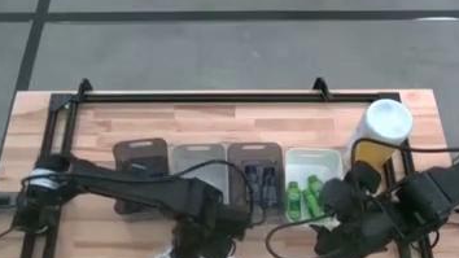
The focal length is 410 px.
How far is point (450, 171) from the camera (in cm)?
58.6
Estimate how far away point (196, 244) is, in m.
0.784
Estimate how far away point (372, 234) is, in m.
0.570
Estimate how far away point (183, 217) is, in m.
0.676
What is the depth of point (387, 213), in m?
0.595
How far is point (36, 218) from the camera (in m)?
0.894
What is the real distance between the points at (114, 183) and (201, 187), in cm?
14.2
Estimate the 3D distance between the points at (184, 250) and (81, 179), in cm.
26.3
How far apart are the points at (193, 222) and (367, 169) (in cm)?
32.1
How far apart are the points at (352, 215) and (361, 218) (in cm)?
7.0
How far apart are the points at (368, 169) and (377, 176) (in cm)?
2.6
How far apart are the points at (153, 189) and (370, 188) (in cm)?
38.1
